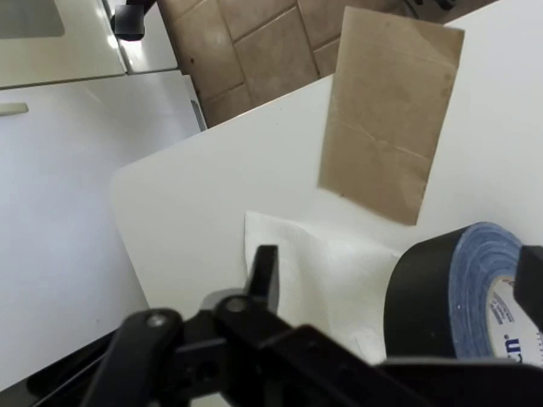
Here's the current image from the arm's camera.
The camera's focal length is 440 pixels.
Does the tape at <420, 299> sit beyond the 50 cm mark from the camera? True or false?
False
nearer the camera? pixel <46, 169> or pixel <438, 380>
Pixel <438, 380>
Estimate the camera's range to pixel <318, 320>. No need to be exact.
49 cm
